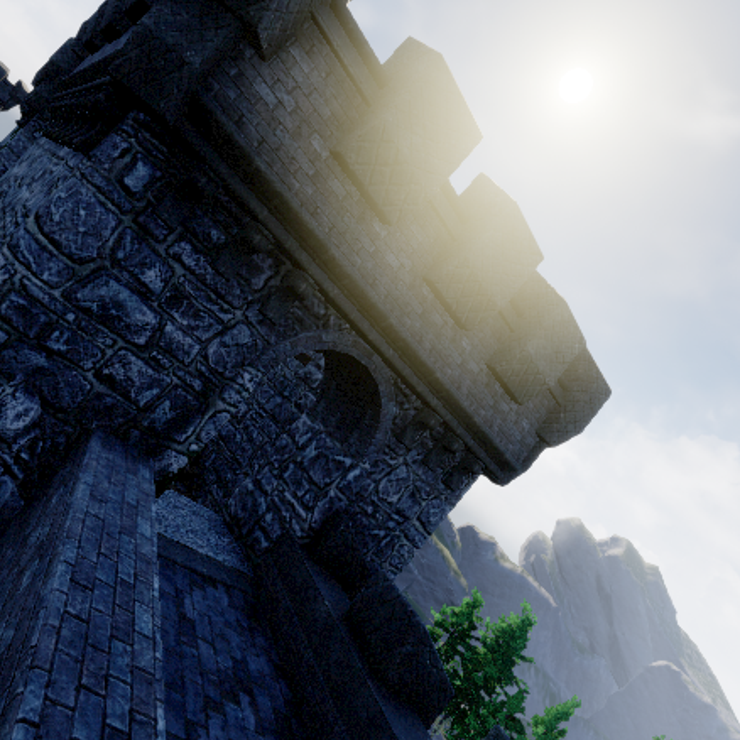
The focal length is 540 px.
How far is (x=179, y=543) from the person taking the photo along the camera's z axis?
8.60 meters

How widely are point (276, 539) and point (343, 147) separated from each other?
6960mm

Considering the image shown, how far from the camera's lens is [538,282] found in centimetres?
1067

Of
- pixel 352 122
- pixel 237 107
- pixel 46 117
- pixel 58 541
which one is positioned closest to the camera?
pixel 58 541

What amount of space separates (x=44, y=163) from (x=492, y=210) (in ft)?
25.3

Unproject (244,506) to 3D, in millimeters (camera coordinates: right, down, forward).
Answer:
(-2587, 2772, 11053)

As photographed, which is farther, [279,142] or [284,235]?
[284,235]

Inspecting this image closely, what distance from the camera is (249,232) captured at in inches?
275

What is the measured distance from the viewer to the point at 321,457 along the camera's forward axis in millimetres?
10622

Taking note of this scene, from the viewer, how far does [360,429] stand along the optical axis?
33.9ft

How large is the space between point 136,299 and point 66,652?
4.51 m

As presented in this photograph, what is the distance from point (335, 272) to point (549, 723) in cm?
3778

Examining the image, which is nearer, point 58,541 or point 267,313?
point 58,541

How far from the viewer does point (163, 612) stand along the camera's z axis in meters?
6.69

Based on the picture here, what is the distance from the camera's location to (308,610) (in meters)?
8.26

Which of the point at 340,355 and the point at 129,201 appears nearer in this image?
the point at 129,201

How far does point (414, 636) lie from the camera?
7.01 meters

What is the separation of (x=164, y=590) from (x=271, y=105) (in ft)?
20.9

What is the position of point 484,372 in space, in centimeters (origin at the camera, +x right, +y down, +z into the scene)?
(215, 4, 1036)

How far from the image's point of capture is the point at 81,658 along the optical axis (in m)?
3.43

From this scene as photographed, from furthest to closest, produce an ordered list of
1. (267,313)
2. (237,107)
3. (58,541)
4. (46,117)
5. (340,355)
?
(46,117), (340,355), (267,313), (237,107), (58,541)

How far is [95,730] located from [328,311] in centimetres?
627

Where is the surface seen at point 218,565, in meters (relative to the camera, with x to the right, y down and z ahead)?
(-2.55, 3.27, 9.09)
